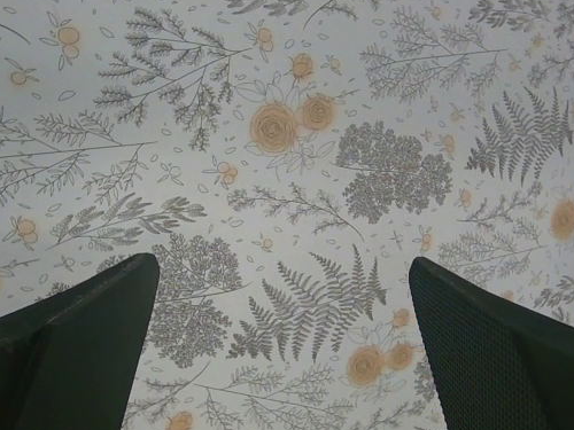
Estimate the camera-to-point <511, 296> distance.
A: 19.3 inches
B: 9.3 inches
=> A
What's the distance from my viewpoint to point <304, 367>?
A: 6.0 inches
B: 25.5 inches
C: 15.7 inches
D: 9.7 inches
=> C
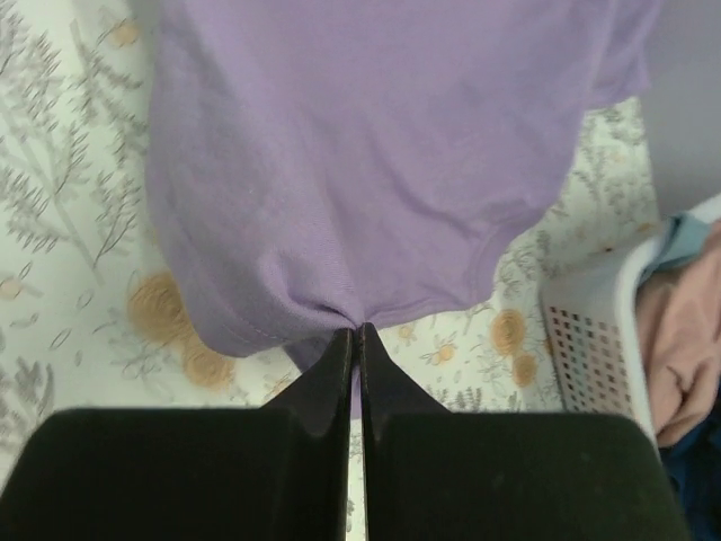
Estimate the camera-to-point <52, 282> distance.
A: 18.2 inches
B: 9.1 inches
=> B
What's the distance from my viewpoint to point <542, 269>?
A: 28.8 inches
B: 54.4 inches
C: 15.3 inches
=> C
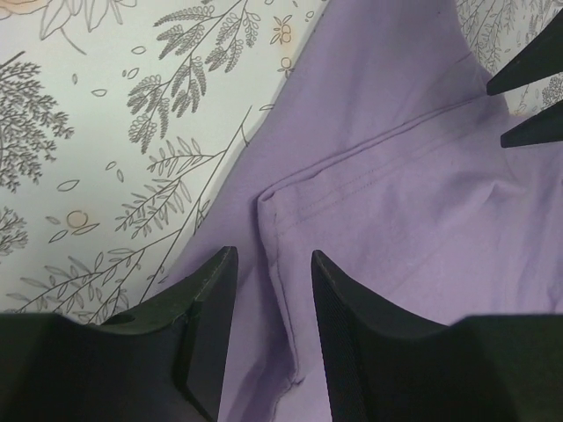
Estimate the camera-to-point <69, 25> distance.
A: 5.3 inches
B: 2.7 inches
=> A
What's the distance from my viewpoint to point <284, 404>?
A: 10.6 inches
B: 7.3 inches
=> B
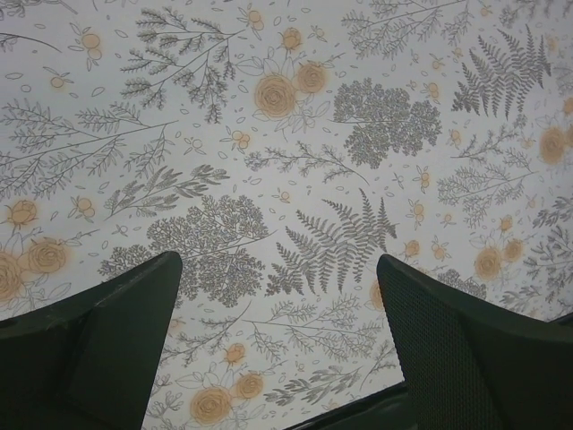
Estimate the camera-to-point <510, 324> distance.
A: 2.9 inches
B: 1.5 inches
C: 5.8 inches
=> A
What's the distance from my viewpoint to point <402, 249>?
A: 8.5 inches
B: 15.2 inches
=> B
